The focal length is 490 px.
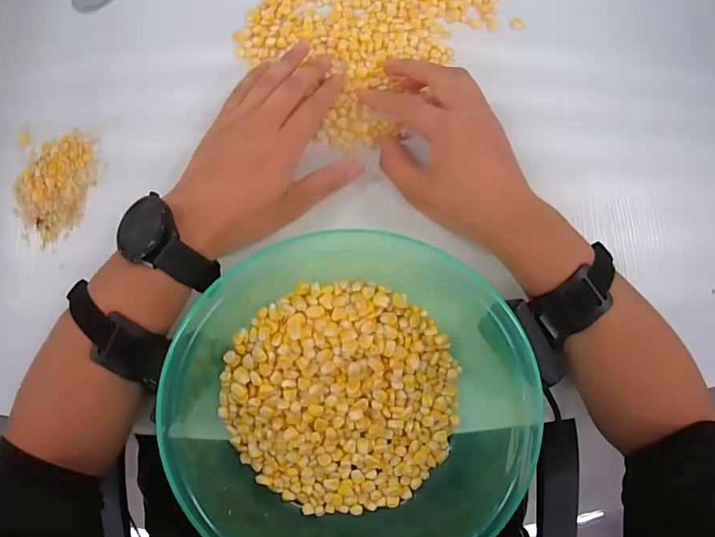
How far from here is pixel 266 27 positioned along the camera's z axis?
38.4cm

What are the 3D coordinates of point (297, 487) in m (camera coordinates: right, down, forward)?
(-0.042, 0.162, 0.333)

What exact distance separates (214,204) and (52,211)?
164 mm

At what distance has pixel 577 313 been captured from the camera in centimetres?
31.2

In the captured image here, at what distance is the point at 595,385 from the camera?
1.058 ft

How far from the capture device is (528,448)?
0.28m

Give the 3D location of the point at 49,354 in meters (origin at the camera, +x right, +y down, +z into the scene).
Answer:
(-0.211, 0.063, 0.285)

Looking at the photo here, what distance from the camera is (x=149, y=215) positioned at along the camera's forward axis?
0.958 feet

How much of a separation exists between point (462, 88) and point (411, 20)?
4.31 inches

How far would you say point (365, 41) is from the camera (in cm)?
38.6

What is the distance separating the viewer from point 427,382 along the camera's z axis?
1.126 feet

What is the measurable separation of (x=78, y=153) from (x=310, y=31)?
22.7 cm

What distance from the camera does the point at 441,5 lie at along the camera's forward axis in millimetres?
399

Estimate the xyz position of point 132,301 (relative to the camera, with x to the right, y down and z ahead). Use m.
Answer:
(-0.147, 0.023, 0.297)

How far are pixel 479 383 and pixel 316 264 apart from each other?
0.504ft

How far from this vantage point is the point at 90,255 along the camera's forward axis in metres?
0.36
